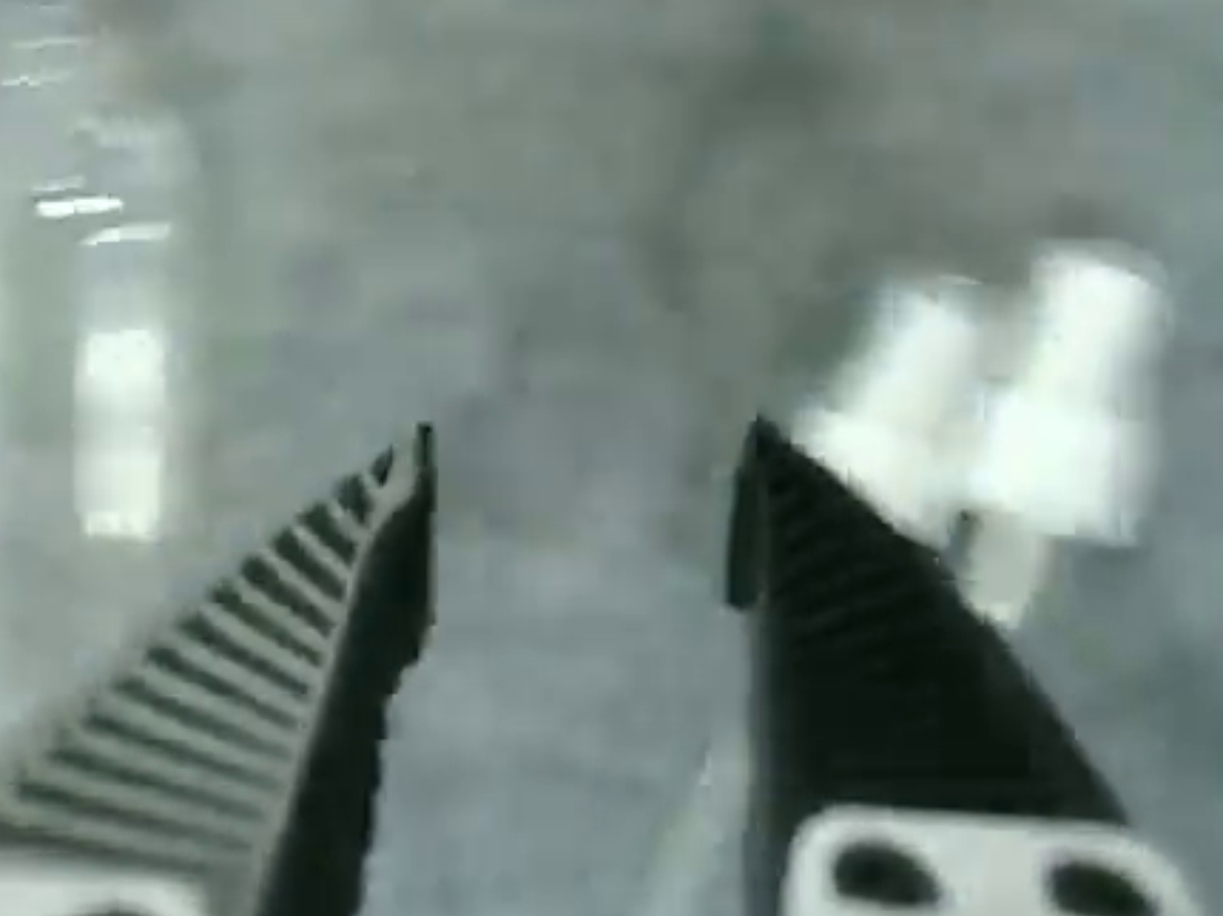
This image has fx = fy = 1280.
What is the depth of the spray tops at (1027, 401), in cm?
18.0
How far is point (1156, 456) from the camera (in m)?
0.184
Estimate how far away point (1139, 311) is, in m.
0.185
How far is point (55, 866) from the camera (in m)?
0.076
